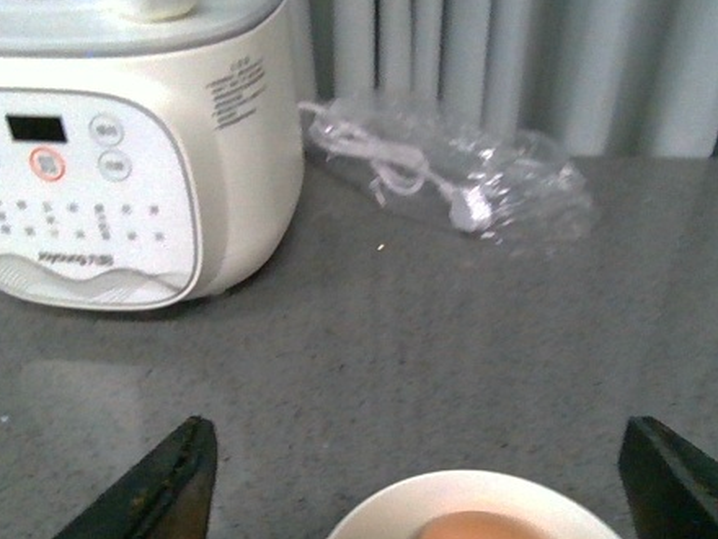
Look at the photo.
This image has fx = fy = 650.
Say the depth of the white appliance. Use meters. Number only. 0.320
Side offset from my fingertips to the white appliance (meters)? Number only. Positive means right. -0.130
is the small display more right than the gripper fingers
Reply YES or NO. NO
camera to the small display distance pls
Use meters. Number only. 0.326
